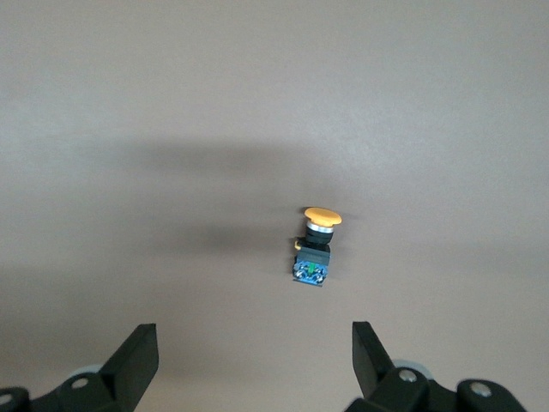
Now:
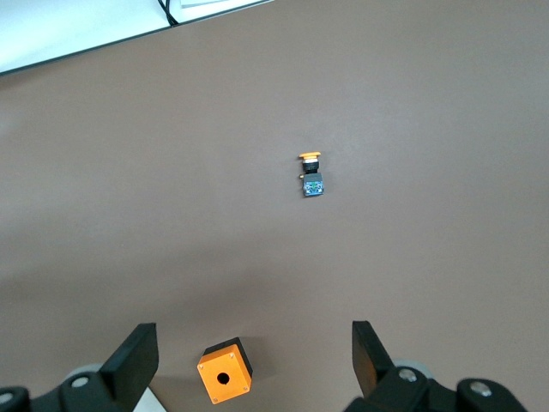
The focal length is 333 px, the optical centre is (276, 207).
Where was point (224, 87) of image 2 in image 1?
[217, 48]
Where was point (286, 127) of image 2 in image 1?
[299, 153]
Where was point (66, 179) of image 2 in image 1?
out of view
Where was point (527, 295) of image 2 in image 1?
out of view
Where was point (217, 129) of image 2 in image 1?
[185, 117]
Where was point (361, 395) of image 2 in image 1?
on the gripper
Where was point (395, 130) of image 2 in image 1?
[474, 218]
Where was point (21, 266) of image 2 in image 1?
out of view
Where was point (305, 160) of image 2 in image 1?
[312, 225]
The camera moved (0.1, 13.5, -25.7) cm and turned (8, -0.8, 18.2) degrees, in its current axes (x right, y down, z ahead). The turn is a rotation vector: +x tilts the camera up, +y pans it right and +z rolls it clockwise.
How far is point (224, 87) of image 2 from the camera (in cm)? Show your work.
Match in image 1: (217, 48)
Lens distortion: small
With the camera's turn undone = (217, 48) rotated by (-8, 0.8, -18.2) degrees = (187, 125)
Shift in y = 125 - 87 = 38 px
Pixels from centre = 125 - 207 = -82 px
Depth = (focal length * move down - pixels from centre * move ahead) / shift = (333 * 13.5 - (-82) * (-25.7)) / 38 = (4495.5 - 2107.4) / 38 = 2388.1 / 38 = 62.8 cm
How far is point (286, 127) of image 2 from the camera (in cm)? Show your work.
Match in image 1: (299, 153)
Lens distortion: small
With the camera's turn undone = (299, 153) rotated by (-8, 0.8, -18.2) degrees = (293, 194)
Shift in y = 194 - 127 = 67 px
Pixels from centre = 194 - 207 = -13 px
Depth = (focal length * move down - pixels from centre * move ahead) / shift = (333 * 13.5 - (-13) * (-25.7)) / 67 = (4495.5 - 334.1) / 67 = 4161.4 / 67 = 62.1 cm
